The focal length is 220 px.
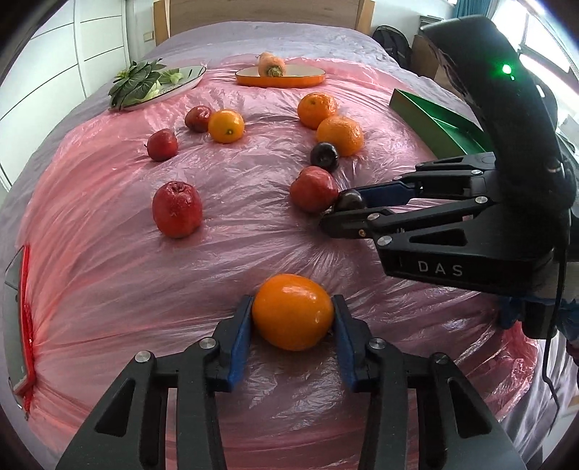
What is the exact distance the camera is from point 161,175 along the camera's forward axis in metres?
0.156

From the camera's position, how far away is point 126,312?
0.096 metres

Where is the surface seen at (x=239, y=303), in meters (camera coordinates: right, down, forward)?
(-0.027, 0.031, 0.109)

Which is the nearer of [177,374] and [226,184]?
[177,374]

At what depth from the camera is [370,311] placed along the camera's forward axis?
11.1cm

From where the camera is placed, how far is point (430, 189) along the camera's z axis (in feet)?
0.417

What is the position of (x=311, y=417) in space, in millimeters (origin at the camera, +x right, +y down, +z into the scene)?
(10, 79, 78)

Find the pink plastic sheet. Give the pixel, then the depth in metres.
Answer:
(253, 224), 0.136 metres

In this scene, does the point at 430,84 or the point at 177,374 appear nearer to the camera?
the point at 177,374

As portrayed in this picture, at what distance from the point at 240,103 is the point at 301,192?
0.183 metres

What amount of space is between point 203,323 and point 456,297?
15.6cm

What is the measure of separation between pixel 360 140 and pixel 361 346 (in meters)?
0.181

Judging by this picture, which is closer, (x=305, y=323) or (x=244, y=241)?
(x=305, y=323)

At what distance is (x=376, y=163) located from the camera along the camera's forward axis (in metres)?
0.183

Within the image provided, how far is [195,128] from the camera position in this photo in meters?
0.204

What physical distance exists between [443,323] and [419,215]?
0.231 feet

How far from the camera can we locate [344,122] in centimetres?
18.2

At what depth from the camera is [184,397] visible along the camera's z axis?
47 mm
